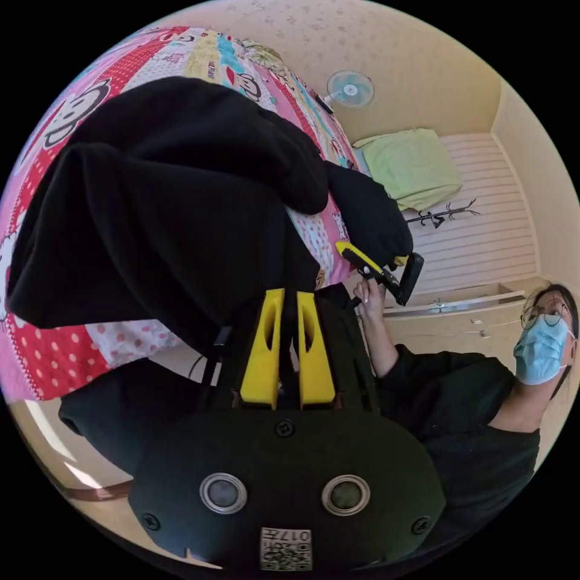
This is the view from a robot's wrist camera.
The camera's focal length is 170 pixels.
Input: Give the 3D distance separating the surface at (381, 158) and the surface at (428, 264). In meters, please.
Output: 1.570 meters
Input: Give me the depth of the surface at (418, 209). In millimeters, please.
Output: 1664 millimeters
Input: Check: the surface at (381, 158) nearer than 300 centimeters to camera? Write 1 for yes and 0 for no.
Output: 1
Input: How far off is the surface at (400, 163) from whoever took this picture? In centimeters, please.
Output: 145.0 centimeters
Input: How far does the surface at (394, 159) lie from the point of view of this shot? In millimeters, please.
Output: 1466 millimeters
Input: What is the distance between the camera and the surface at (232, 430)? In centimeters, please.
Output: 4.4 centimeters
